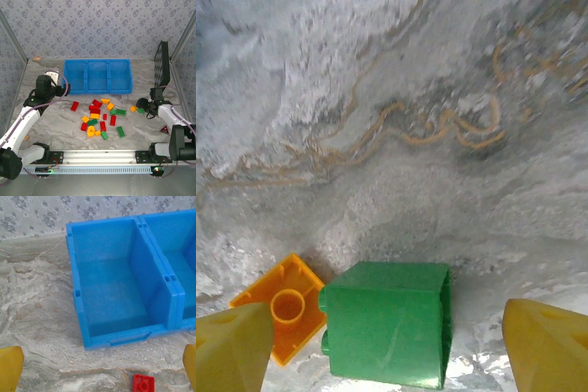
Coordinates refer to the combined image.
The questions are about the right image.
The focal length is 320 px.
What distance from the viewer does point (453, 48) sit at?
0.395ft

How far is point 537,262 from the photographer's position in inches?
4.60

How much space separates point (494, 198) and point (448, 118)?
3.5 centimetres

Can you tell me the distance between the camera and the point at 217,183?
0.154m

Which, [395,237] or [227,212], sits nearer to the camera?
[395,237]

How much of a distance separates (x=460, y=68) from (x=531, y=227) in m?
0.065

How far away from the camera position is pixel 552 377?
6.9 cm

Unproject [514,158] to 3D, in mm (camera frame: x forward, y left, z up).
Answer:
(117, -45, 14)

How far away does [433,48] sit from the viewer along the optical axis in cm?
12.2

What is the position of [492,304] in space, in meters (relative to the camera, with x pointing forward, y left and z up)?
(0.122, -0.038, -0.041)

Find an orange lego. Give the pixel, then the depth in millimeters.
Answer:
(286,314), 129 millimeters

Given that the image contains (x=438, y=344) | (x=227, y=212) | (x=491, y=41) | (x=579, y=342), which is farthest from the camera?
(x=227, y=212)

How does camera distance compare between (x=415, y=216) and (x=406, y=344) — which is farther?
(x=415, y=216)

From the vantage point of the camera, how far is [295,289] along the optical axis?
0.438 feet

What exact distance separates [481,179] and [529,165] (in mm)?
18

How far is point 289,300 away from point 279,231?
33 mm

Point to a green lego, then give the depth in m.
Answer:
(384, 331), 0.101 m

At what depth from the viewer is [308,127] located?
13.9cm

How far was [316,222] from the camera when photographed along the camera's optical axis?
0.462 ft
